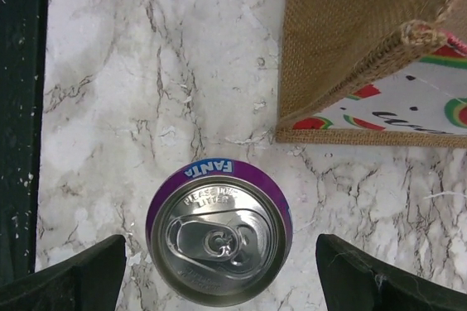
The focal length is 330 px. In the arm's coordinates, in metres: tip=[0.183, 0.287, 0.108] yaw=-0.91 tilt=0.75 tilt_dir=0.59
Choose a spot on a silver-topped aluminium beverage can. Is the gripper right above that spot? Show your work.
Silver-topped aluminium beverage can: at (220, 229)
Spot straight below the gripper: (220, 239)
Gap right in the image ≈ 0.000 m
Gap up in the image ≈ 0.009 m
Image right, in the arm's axes = (cos(yaw), sin(yaw)) = (cos(-0.91), sin(-0.91)) = (0.614, -0.790)
Image up, in the arm's axes = (-sin(yaw), cos(yaw)) = (0.790, 0.614)
Move = gap right × image right + gap up × image up = 0.000 × (0.614, -0.790) + 0.009 × (0.790, 0.614) = (0.007, 0.006) m
Goal = tip + move = (0.183, 0.287) + (0.007, 0.006) = (0.190, 0.293) m
Distance to move = √(0.007² + 0.006²) = 0.009 m
Lined up (within 0.02 m)? 0.009 < 0.02, so yes
